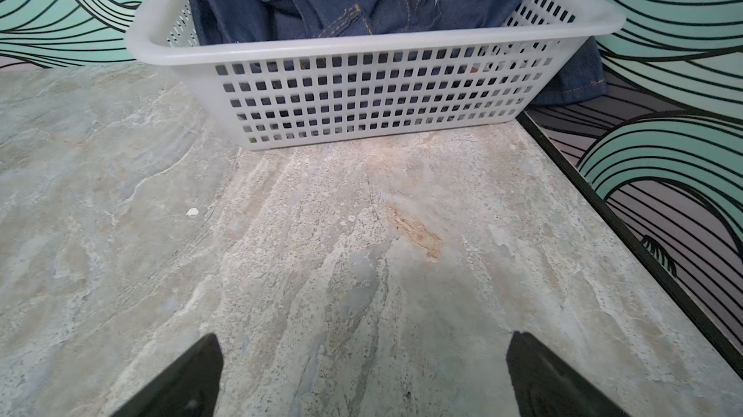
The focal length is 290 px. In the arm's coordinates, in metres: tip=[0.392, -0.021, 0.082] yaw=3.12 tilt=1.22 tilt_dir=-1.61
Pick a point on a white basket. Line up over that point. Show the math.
White basket: at (364, 99)
Spot straight below the gripper: (355, 397)
Offset right in the image ≈ 0.004 m
Offset up in the image ≈ 0.174 m
Image right, in the arm's axes = (cos(yaw), sin(yaw)) = (cos(3.12), sin(3.12)) = (-1.000, 0.022)
Image up, in the arm's axes = (-sin(yaw), cos(yaw)) = (-0.022, -1.000)
Move = offset right × image right + offset up × image up = 0.004 × (-1.000, 0.022) + 0.174 × (-0.022, -1.000) = (-0.008, -0.174) m
Target = tip + move = (0.392, -0.021) + (-0.008, -0.174) = (0.384, -0.195) m
Length of the move = √((-0.008)² + (-0.174)²) = 0.174 m
Lined up to begin with (within 0.02 m)? 0.174 ≥ 0.02, so no
